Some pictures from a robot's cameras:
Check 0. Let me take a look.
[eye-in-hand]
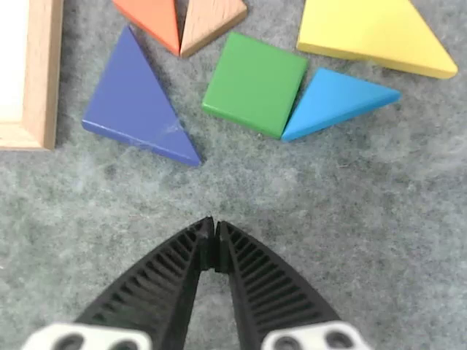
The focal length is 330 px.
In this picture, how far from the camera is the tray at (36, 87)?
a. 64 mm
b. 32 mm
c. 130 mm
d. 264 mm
c

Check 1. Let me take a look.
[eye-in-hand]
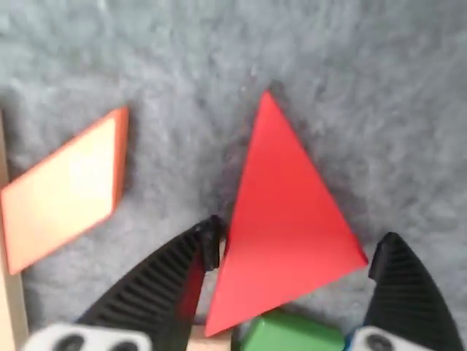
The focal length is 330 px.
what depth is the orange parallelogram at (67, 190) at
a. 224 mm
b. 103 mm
b

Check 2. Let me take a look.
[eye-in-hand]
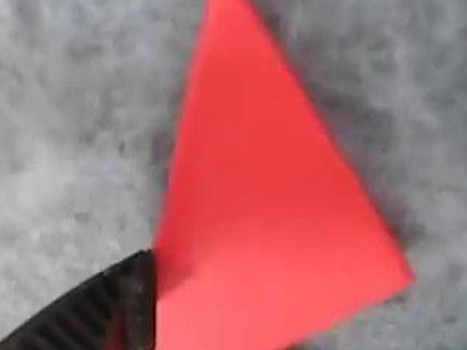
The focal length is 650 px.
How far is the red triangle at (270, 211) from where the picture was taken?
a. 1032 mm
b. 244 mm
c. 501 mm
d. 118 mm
d

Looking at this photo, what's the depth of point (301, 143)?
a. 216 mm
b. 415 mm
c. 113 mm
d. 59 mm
c

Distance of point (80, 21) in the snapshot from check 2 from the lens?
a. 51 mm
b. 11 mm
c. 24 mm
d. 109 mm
d

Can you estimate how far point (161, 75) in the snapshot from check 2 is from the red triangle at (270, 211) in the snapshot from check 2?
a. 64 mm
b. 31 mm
b

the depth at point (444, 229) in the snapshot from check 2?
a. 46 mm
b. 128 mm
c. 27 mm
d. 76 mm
b

